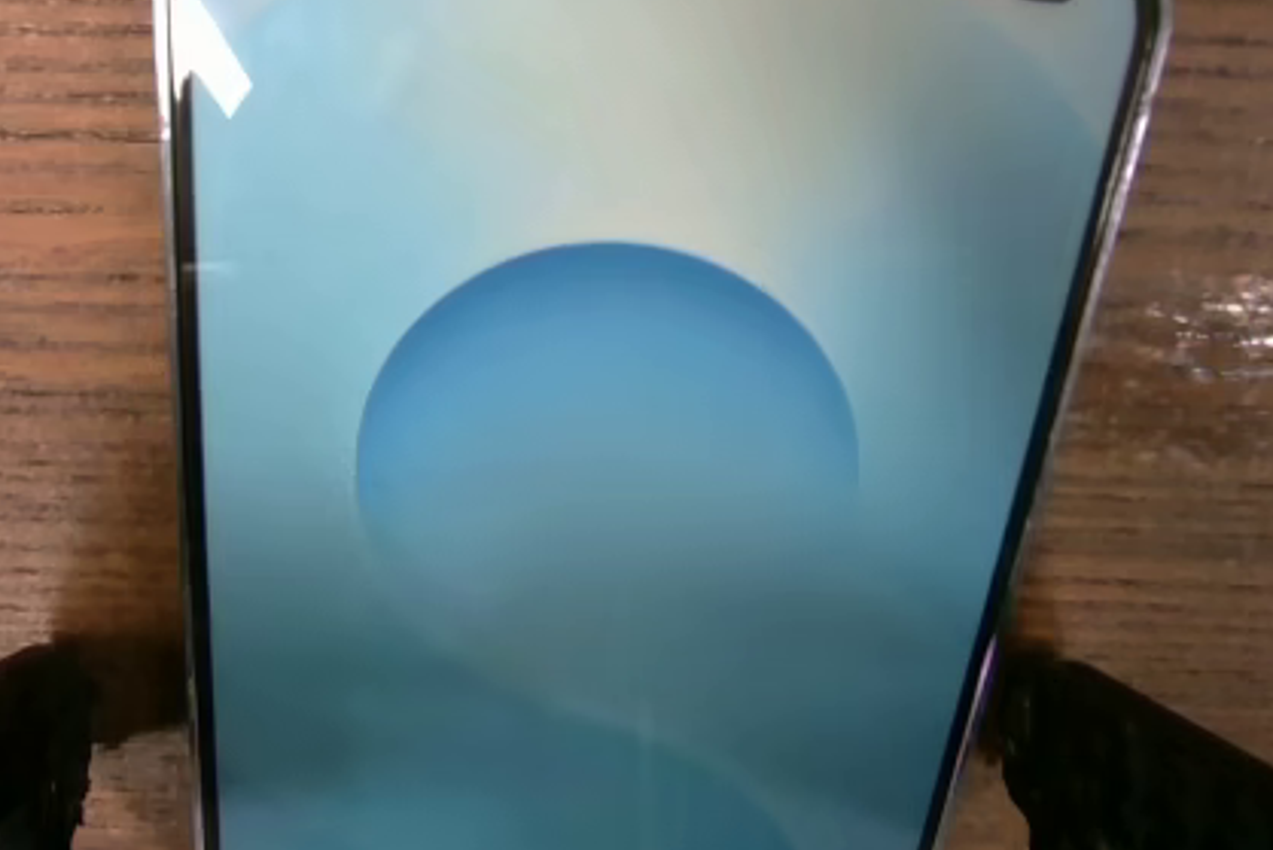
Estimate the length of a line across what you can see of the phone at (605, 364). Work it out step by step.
True span ~ 7.5 cm
Opposite edges: (178, 364), (1070, 364)
Span in pixels = 1070 - 178 = 892 px
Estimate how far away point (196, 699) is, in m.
0.09
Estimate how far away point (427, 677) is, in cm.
9.1
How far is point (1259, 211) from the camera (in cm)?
8.2
